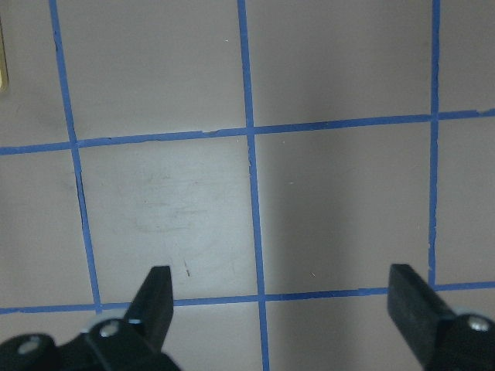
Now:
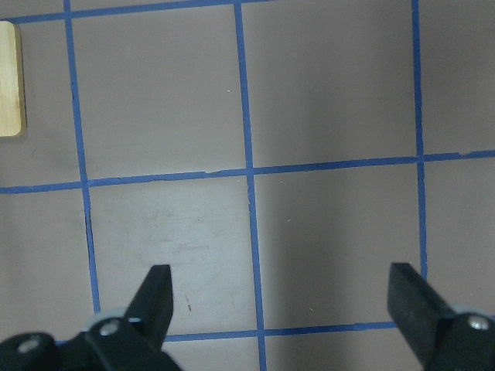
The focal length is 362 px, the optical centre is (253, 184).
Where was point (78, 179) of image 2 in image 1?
[66, 139]
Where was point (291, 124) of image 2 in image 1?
[296, 79]
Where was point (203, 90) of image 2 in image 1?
[199, 41]
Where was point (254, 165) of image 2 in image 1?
[255, 124]
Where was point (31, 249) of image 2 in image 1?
[21, 213]
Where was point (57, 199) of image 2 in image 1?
[46, 161]
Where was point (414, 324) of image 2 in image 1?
on the gripper
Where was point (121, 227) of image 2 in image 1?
[115, 190]
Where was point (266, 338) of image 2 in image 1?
[267, 303]
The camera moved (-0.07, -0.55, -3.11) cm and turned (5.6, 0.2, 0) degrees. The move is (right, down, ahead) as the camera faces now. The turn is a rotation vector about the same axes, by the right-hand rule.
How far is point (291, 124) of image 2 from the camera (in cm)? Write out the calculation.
In image 1: (296, 79)
Lens distortion: small
Corrected for the turn = (296, 79) rotated by (-5.6, -0.2, 0) degrees = (294, 116)
Shift in y = 116 - 124 = -8 px, too small to triangulate
Depth ~ 50.8 cm
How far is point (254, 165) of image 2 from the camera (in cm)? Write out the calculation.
In image 1: (255, 124)
Lens distortion: small
Corrected for the turn = (255, 124) rotated by (-5.6, -0.2, 0) degrees = (254, 160)
Shift in y = 160 - 165 = -5 px, too small to triangulate
Depth ~ 51.4 cm
